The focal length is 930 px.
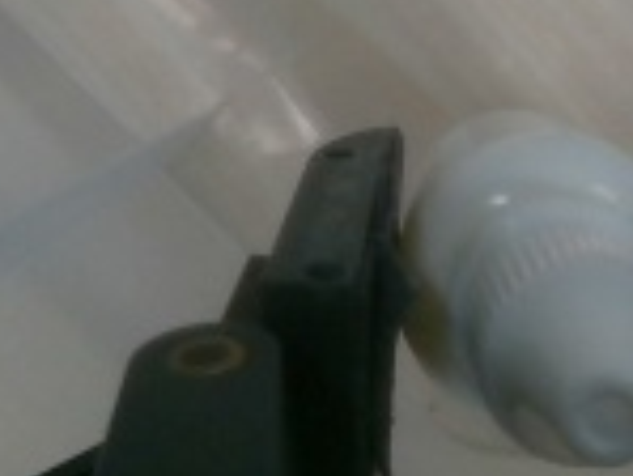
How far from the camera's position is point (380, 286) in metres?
0.084

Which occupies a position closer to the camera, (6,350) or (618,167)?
(618,167)

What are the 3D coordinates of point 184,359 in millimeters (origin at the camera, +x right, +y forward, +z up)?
(-10, 74, -9)

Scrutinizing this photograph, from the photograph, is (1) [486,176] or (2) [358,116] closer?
(1) [486,176]

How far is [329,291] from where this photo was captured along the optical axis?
0.075 metres

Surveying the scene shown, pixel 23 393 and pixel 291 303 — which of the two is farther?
pixel 23 393

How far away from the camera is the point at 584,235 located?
0.080 meters

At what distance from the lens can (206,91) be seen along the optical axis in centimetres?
16.5

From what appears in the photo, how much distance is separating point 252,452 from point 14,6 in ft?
0.411

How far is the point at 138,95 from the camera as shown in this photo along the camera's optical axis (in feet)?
0.548

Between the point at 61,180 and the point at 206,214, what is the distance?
0.027m

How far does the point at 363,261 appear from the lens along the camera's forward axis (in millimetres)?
79

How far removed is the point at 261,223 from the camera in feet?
0.561

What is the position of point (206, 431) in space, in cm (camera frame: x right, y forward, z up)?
(-0.7, 6.5, -1.3)

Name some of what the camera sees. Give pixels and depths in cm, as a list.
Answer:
- small white bottle [550, 303]: 7.6 cm

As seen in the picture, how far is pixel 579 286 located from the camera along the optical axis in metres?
0.076

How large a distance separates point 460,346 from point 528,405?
0.034 ft
